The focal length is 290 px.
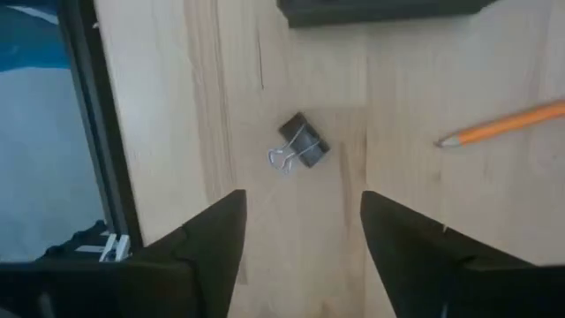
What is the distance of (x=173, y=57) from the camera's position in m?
0.198

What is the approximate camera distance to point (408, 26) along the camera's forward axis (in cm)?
16.5

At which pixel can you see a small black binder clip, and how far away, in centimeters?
(300,146), 18.6 centimeters

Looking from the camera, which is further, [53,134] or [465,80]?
[53,134]

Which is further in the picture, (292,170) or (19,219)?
(19,219)

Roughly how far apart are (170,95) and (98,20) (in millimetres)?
74

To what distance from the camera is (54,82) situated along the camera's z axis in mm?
937

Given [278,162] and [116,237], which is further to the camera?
[116,237]

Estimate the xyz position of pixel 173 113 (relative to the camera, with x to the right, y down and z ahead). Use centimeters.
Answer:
(-8.0, -3.4, 20.8)

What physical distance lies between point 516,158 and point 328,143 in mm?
112

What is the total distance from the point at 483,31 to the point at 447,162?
3.02 inches

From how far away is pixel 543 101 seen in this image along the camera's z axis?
16.0 centimetres

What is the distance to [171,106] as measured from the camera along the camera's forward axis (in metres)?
0.207

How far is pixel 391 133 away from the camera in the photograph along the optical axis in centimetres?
18.1

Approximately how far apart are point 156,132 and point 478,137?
21.7 centimetres

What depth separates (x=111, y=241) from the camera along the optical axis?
9.14 inches

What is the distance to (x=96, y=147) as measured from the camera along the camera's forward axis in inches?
8.59

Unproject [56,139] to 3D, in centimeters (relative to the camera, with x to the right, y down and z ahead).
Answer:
(-80.1, -7.4, 99.9)
